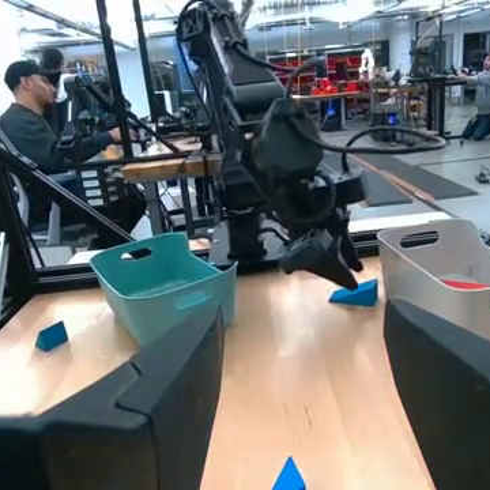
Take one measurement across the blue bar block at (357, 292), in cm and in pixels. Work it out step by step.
Physical size ≈ 5.4 cm
Edges: (335, 292), (377, 292)
Size in pixels = 377 - 335 = 42 px
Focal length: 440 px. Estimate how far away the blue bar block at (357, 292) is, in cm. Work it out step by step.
Depth = focal length * physical size / size in pixels = 440 * 5.4 / 42 = 56.6 cm
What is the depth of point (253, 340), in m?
0.511
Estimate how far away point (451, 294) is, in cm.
42.0
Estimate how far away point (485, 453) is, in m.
0.067
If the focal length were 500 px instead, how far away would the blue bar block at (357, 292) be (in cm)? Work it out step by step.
Depth = focal length * physical size / size in pixels = 500 * 5.4 / 42 = 64.3 cm
